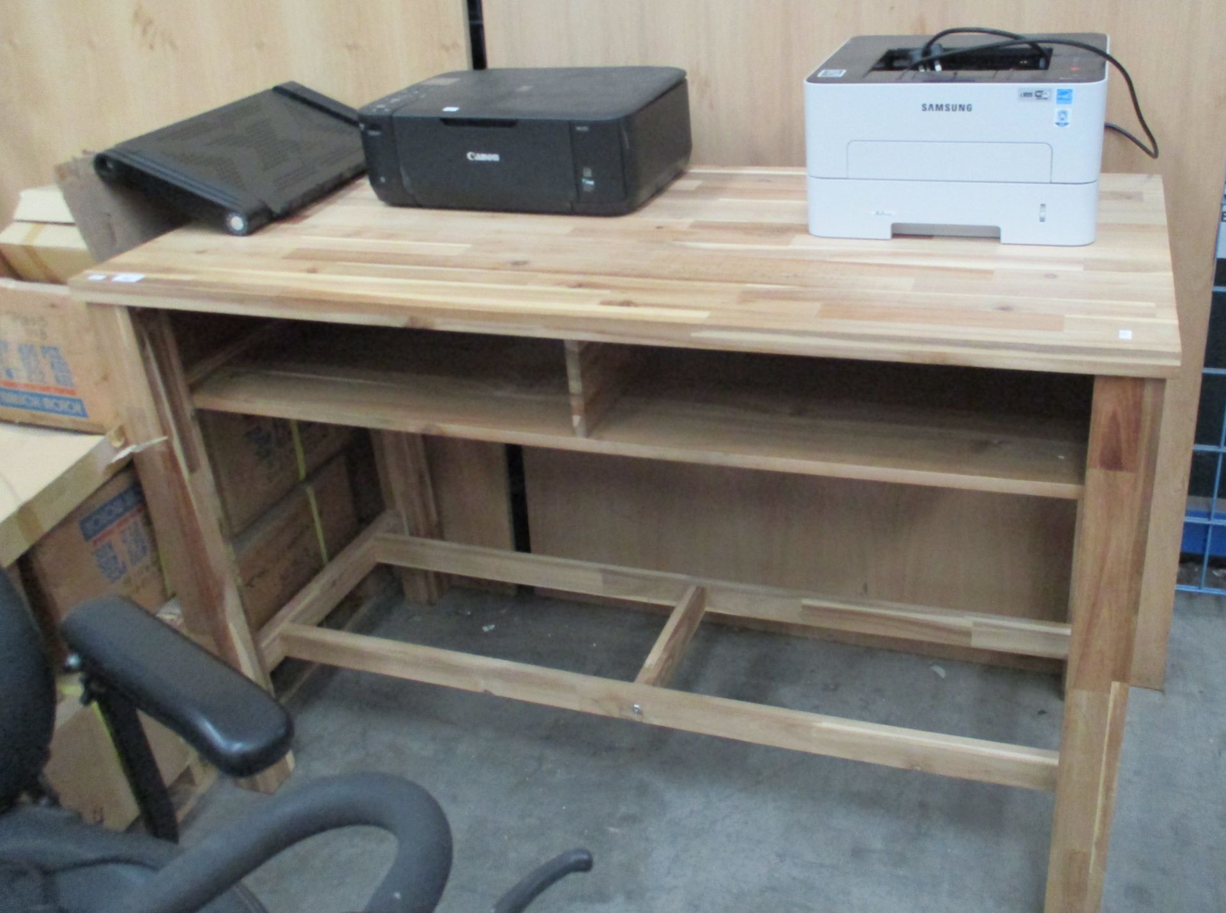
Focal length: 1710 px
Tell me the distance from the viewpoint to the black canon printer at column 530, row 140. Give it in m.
The depth is 2.31 metres.
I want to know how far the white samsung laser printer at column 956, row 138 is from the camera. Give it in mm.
Its depth is about 2098 millimetres.
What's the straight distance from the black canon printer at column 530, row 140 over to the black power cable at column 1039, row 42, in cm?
approx 67 centimetres
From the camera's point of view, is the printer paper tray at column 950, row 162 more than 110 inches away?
no
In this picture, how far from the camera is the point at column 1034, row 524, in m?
That's 2.63 metres.
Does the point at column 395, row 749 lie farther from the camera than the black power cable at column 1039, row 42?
yes
